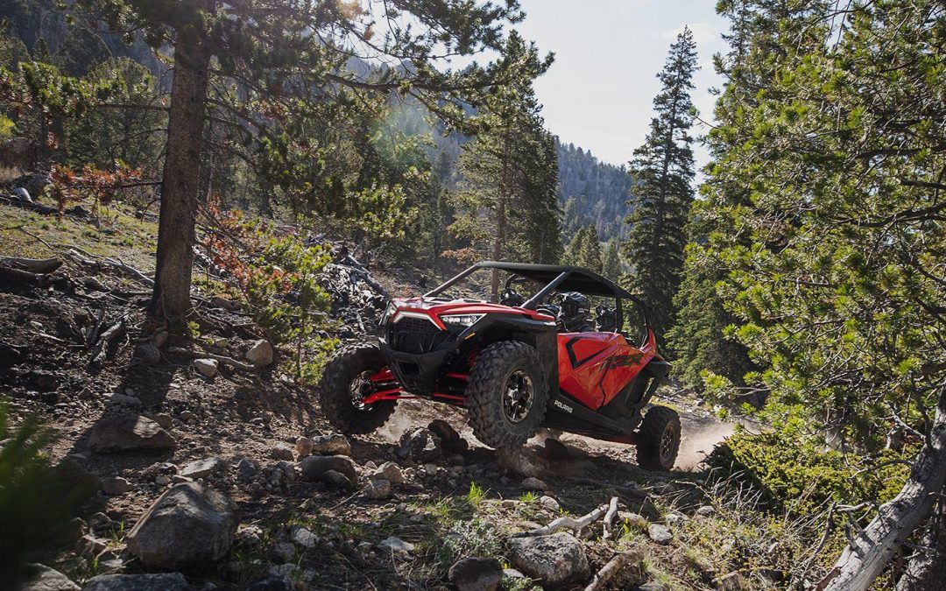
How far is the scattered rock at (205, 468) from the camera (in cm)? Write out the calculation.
Opposite edges: (179, 474), (226, 465)
Real size ≈ 35.4 cm
Size in pixels = √((226 − 179)² + (474 − 465)²) = 48 px
Focal length ≈ 570 px
Depth = focal length × real size / size in pixels = 570 × 35.4 / 48 = 420.4 cm
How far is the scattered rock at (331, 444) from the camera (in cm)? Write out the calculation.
Opposite edges: (312, 443), (350, 445)
Real size ≈ 34.3 cm
Size in pixels = √((350 − 312)² + (445 − 443)²) = 38 px
Depth = focal length × real size / size in pixels = 570 × 34.3 / 38 = 514.5 cm
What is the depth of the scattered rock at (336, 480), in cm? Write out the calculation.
Opposite edges: (322, 475), (353, 485)
Real size ≈ 25.2 cm
Size in pixels = √((353 − 322)² + (485 − 475)²) = 33 px
Depth = focal length × real size / size in pixels = 570 × 25.2 / 33 = 435.3 cm
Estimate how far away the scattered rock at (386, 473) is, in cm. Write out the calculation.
Opposite edges: (370, 474), (403, 481)
Real size ≈ 27.6 cm
Size in pixels = √((403 − 370)² + (481 − 474)²) = 34 px
Depth = focal length × real size / size in pixels = 570 × 27.6 / 34 = 462.7 cm
